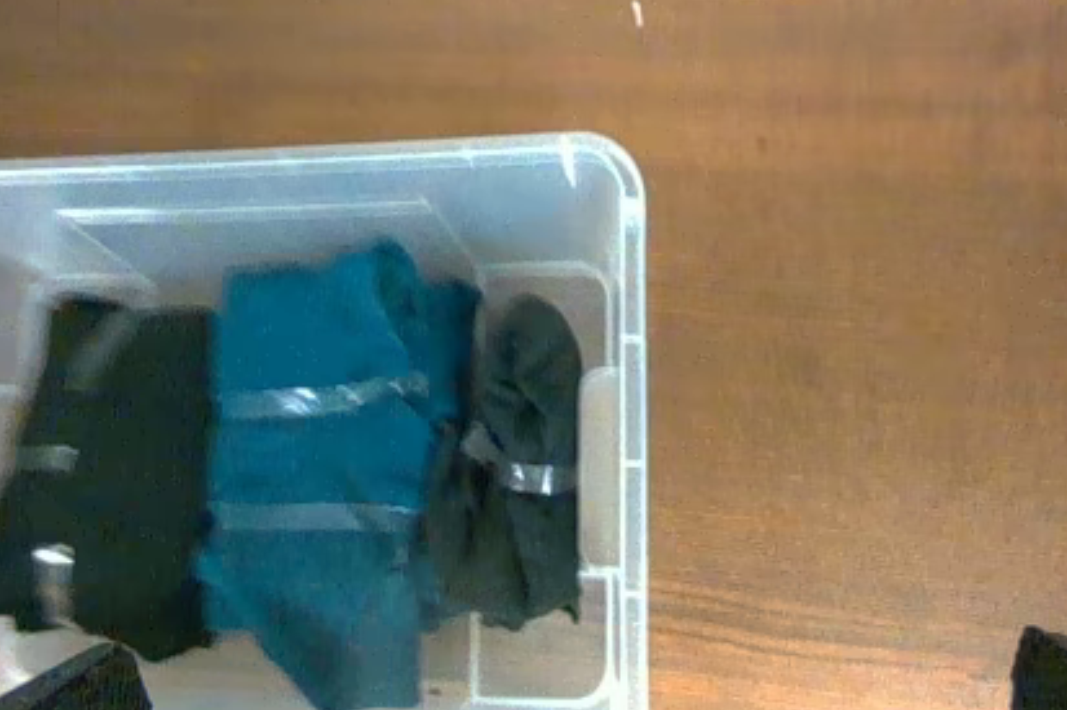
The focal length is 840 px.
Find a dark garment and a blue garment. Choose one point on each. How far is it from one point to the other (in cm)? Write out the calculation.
Dark garment: at (102, 494), depth ≈ 43.0 cm
Blue garment: at (313, 571), depth ≈ 41.6 cm
Offset in the image plane ≈ 11.9 cm
Depth offset = 43.0 − 41.6 = 1.4 cm
Straight-line distance = √(offset in the image plane² + depth offset²) = √(11.9² + 1.4²) = 12.0 cm
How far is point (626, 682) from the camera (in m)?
0.322
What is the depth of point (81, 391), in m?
0.444
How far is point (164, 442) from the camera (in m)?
0.437
